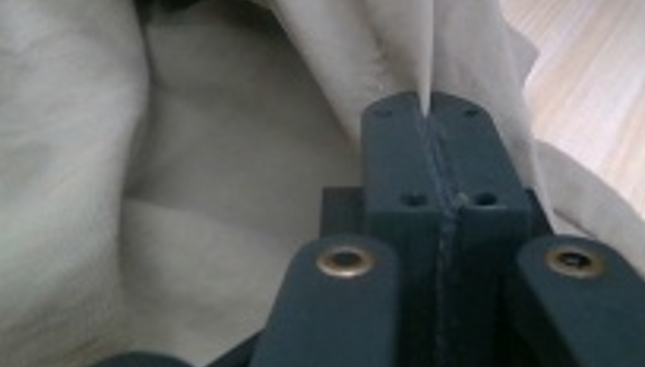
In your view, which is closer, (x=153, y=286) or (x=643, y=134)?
(x=153, y=286)

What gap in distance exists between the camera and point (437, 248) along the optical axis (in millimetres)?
82

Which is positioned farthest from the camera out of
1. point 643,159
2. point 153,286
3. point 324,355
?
point 643,159

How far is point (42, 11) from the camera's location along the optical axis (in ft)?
0.583

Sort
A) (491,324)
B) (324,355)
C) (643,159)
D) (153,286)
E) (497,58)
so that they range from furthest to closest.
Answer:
(643,159), (153,286), (497,58), (491,324), (324,355)

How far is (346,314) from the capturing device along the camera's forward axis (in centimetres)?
6.6

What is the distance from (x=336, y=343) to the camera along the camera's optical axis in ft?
0.205

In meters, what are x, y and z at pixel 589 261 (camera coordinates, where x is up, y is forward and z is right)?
(-0.008, 0.072, 0.028)

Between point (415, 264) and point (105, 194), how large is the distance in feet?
0.291

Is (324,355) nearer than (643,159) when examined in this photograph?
Yes

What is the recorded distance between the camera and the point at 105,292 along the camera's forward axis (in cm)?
14.0

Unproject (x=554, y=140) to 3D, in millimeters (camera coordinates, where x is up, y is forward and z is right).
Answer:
(14, 220, 76)

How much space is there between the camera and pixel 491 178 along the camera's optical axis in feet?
0.286

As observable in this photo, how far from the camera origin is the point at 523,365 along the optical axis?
0.076 m

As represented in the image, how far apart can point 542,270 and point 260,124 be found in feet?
0.420

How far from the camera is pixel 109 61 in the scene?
17.6cm

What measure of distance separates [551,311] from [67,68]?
0.141 metres

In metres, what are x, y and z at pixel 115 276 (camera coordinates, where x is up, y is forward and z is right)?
(-0.019, 0.145, -0.042)

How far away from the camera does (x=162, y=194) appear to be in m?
0.177

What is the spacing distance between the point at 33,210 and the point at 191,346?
4.4 cm

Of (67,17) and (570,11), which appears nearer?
(67,17)
